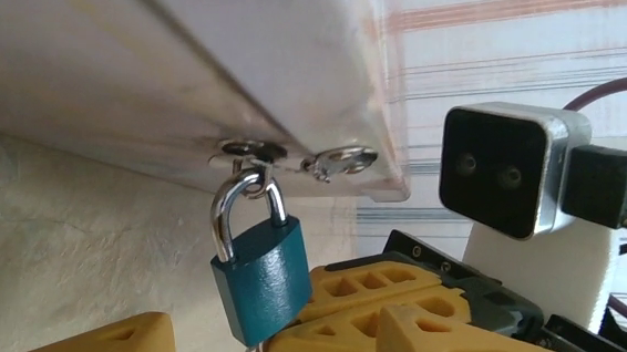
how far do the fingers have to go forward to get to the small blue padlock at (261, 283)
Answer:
To be level with the small blue padlock at (261, 283), the gripper must still advance 6 mm.
